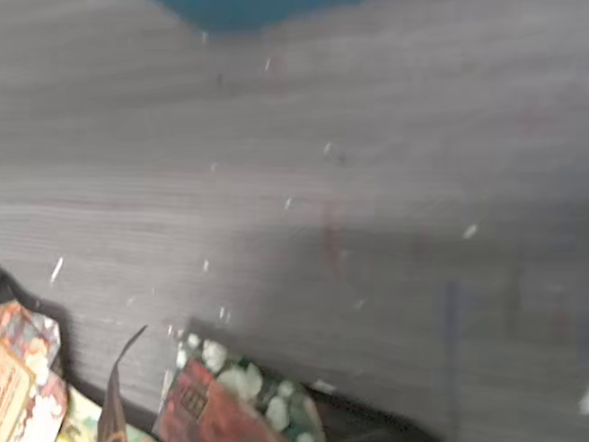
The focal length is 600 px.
From where this photo was taken, how far away is pixel (288,67)?
A. 44.9 cm
B. 10.5 cm
C. 21.7 cm
D. 5.1 cm
C

In this picture, how far from the camera is pixel (48,101)?
A. 25.1 cm
B. 38.3 cm
A

what is distance of pixel (34,247) to the camera
A. 12.1 cm
B. 24.1 cm
B

Does pixel (29,90) or pixel (272,321) sit farther from the camera?
A. pixel (29,90)
B. pixel (272,321)
A

